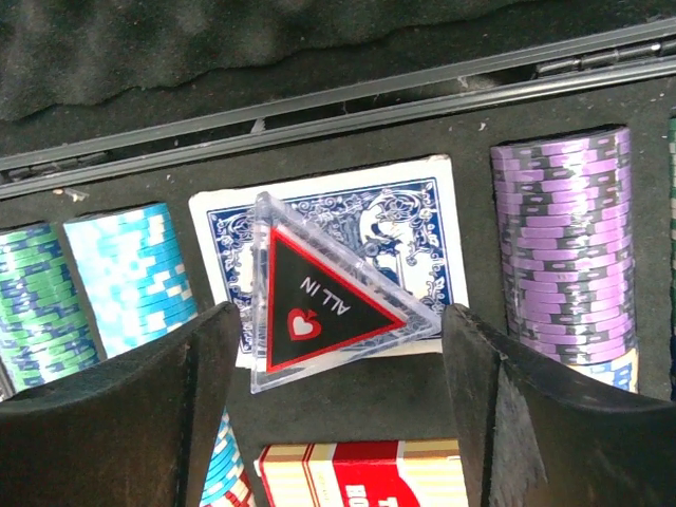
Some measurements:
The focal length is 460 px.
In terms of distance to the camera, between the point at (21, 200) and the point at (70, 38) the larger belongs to the point at (21, 200).
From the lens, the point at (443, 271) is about 15 cm away.
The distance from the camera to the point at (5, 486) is 6 cm.
